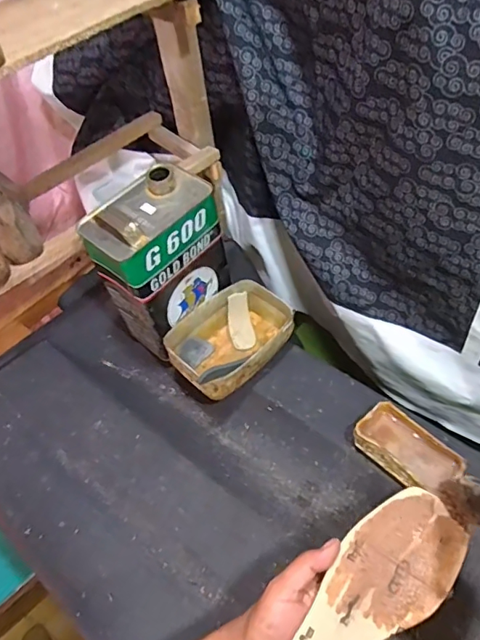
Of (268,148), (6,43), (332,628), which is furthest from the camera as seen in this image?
(268,148)

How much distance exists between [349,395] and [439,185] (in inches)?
11.95

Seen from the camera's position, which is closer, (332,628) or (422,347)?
(332,628)

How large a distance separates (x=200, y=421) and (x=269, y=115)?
0.475 meters

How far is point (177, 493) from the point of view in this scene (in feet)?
2.110

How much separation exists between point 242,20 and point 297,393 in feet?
1.731

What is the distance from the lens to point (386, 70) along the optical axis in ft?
1.892

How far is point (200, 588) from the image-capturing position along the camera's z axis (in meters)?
0.569

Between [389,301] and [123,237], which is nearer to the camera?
[123,237]

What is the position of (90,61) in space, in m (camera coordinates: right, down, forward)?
(-0.285, -0.493, 0.938)

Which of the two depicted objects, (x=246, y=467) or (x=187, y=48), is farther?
(x=187, y=48)

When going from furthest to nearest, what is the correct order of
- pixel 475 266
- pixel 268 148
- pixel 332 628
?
pixel 268 148, pixel 475 266, pixel 332 628

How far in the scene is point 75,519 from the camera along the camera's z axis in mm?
640

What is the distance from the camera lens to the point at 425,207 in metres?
0.649

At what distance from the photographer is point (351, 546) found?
0.433 metres

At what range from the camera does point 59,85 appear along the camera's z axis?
1.011m

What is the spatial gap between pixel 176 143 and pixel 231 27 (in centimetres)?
29.2

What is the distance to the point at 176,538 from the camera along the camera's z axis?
0.606 m

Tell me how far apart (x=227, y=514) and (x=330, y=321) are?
575 millimetres

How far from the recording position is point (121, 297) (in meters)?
0.705

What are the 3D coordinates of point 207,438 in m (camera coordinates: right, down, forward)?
(-0.048, 0.173, 0.717)

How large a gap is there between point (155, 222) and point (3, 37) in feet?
0.888

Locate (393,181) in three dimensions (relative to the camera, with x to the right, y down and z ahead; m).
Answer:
(0.206, -0.187, 0.662)
